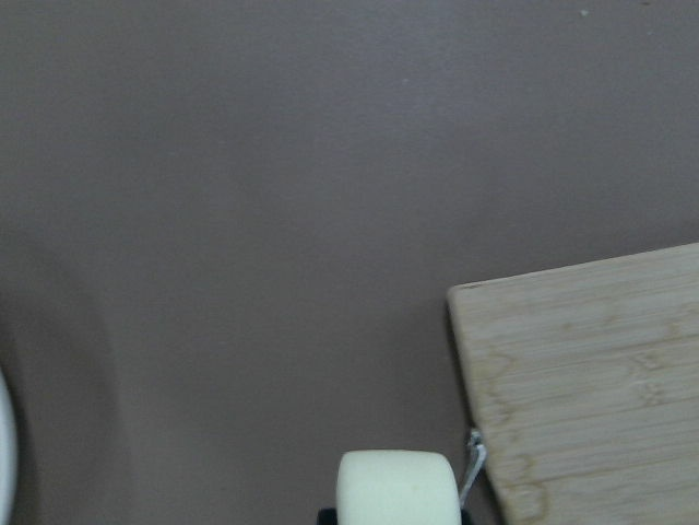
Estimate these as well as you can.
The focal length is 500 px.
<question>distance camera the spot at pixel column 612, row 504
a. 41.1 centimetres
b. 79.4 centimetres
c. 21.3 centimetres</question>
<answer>c</answer>
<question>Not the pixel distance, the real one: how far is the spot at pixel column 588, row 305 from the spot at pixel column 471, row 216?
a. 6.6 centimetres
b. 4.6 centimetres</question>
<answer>a</answer>
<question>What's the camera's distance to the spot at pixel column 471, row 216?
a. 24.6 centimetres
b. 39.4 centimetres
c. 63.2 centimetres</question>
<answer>a</answer>
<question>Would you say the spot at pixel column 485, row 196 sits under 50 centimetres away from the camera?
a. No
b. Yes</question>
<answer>b</answer>
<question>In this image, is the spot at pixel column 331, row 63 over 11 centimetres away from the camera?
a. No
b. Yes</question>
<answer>b</answer>
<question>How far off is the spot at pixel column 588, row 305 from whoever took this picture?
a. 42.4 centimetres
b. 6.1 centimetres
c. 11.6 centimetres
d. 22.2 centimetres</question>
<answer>d</answer>
